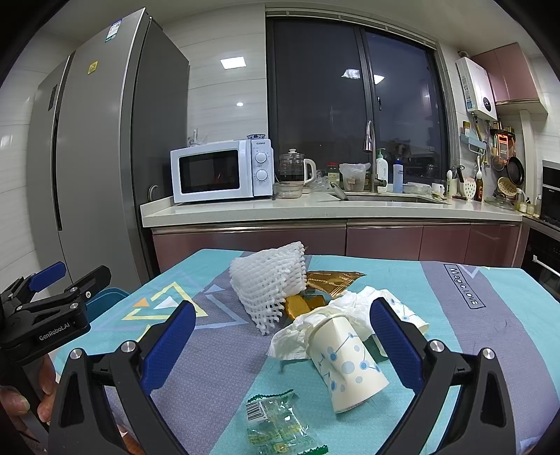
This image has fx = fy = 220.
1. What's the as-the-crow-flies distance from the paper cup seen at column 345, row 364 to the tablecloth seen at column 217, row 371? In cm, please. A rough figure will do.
approx 15 centimeters
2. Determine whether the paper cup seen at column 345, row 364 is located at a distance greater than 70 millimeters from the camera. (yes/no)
Yes.
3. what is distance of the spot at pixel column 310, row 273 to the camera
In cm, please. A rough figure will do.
31 centimeters or so.
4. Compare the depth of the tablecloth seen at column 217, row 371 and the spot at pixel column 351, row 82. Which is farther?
The spot at pixel column 351, row 82 is the more distant one.
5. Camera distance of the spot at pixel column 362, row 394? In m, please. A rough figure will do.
It's about 0.13 meters away.
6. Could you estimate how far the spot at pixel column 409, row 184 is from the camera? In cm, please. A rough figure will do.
Somewhere near 124 centimeters.
